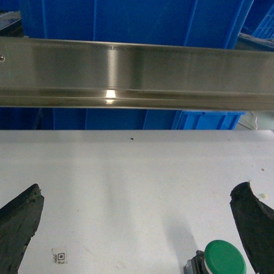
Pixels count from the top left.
The small code sticker at pixel column 60, row 257 is located 21.5 cm from the end effector's fingertips.
With respect to the fingers, the green button at pixel column 224, row 258 is located on the right.
The fingertips would draw level with the green button at pixel column 224, row 258 after a forward move of 5.2 cm.
In the wrist camera image, the vertical offset of the green button at pixel column 224, row 258 from the gripper's pointing line is 12.8 cm down.
